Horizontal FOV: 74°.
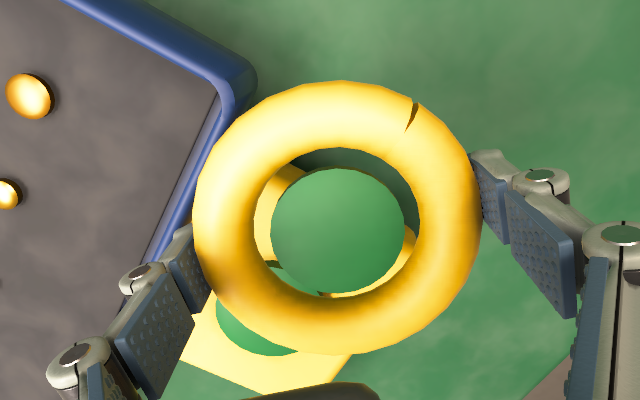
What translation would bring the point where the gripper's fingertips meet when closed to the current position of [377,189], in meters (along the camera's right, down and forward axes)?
(0.015, -0.014, -0.015)

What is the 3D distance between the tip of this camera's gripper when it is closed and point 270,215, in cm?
8.7

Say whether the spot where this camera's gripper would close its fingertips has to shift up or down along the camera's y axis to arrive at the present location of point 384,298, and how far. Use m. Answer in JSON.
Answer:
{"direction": "down", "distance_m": 0.030}

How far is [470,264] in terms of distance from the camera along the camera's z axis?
0.540ft

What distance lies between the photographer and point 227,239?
0.158 m

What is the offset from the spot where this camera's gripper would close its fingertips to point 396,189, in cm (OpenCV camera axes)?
(4.6, -1.7, 11.9)

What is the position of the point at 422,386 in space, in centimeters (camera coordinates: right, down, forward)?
(8.7, 15.9, 36.2)

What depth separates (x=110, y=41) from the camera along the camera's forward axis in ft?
0.815

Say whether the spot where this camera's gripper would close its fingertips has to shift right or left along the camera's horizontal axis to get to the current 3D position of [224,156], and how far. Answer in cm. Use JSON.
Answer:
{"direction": "left", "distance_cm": 4.0}

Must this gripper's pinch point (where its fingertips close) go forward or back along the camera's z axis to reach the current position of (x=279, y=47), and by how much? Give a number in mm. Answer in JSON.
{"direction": "forward", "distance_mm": 84}

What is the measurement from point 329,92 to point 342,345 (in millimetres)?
99

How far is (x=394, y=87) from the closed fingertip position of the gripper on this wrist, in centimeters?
12.8

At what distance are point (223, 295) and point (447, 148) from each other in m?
0.100

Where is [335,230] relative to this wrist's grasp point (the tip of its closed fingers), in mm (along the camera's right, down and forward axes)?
(-1, 1, -12)

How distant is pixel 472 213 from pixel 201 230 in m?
0.100

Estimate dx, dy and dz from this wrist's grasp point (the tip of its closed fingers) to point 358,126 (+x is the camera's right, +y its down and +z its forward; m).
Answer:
(0.006, -0.035, -0.028)

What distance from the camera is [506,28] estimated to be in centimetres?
24.9

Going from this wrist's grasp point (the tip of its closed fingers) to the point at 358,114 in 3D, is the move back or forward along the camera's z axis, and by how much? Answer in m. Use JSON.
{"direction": "back", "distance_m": 0.029}

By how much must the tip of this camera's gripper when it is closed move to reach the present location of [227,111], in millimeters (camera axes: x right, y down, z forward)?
(-49, -51, 25)

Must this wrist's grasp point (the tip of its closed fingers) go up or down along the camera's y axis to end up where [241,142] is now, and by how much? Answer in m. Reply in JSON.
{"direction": "up", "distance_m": 0.030}
